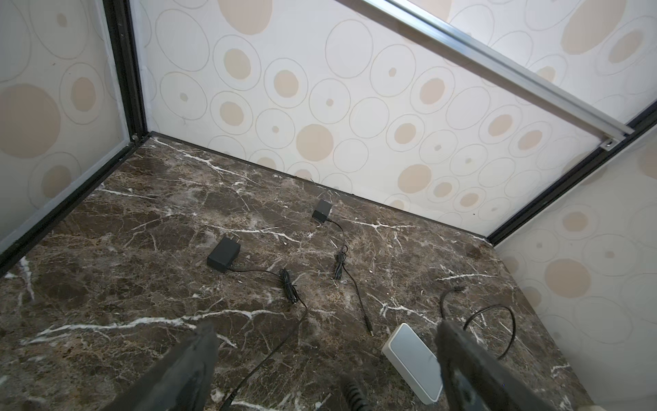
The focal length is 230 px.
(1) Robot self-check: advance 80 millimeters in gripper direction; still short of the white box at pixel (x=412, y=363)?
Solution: yes
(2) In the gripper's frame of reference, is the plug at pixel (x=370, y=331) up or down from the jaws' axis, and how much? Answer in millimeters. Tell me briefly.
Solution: Shift 304 millimeters down.
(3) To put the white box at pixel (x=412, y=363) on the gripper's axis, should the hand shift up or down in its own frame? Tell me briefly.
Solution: It's down in the gripper's frame.
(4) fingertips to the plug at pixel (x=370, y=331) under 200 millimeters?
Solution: no
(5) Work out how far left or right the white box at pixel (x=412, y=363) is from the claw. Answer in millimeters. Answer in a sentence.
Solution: With respect to the gripper tips, the lateral displacement of the white box at pixel (x=412, y=363) is 155 millimeters right.
